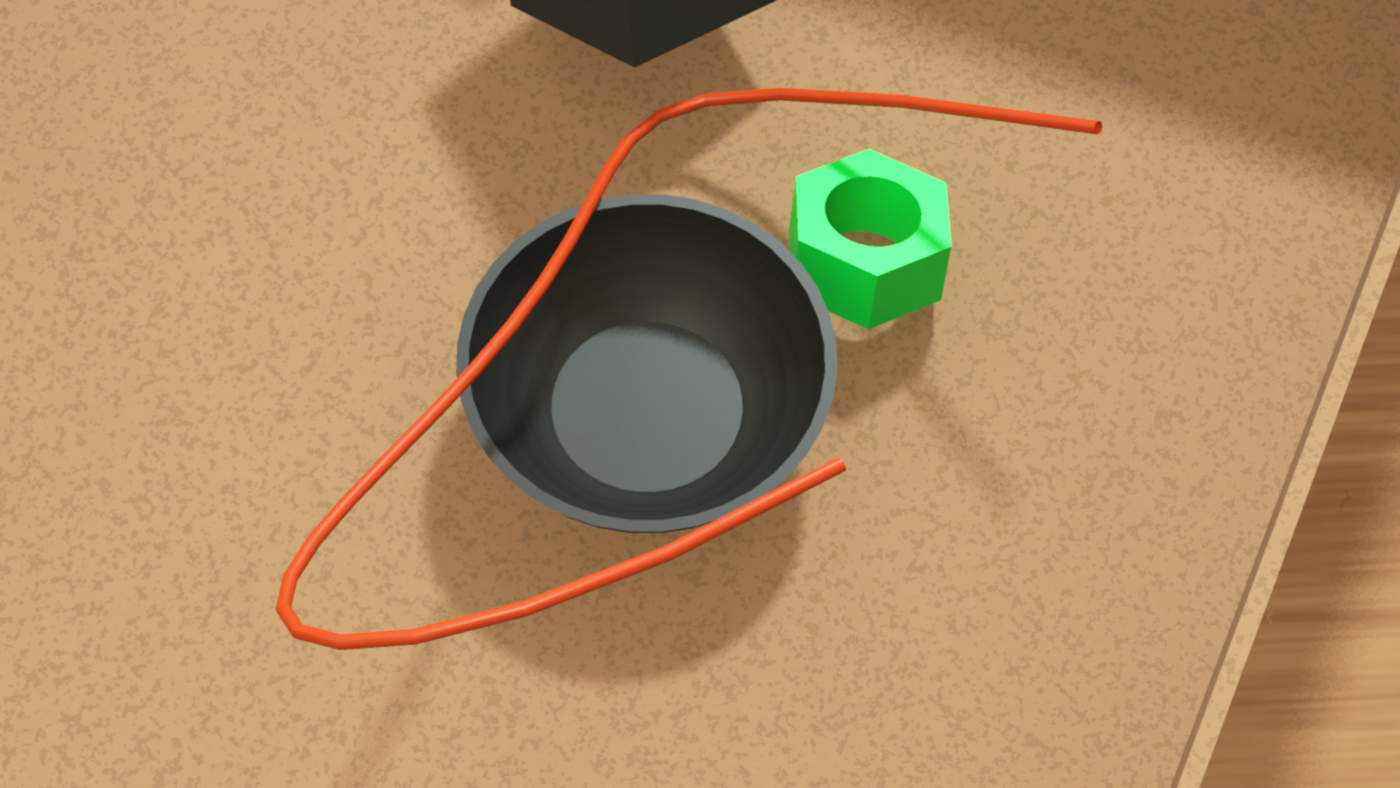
Q: Distance of the nut near (882,210) from the lens? Give it in inches.
A: Approximately 33.0 inches
Q: Where along the depth axis is the bowl near (650,365), counting from the camera? Give it in inches.
A: Approximately 32.5 inches
Q: Depth of the spot at (1298,282) from the viewer? Give it in inches.
A: Approximately 33.2 inches
Q: Give the depth of the spot at (1277,471) relative to the camera. Give it in inches.
A: Approximately 32.2 inches
Q: Has the spot at (329,441) got more than 20 inches of space between it and the camera?
A: Yes
Q: I'd like the distance from the camera to the spot at (1335,116). Give it in inches.
A: Approximately 34.1 inches
Q: Can you tell how far the spot at (274,311) is from the camera? Give it in inches.
A: Approximately 32.9 inches
Q: What's the camera depth reading for the spot at (418,573)? Give it in inches.
A: Approximately 31.6 inches
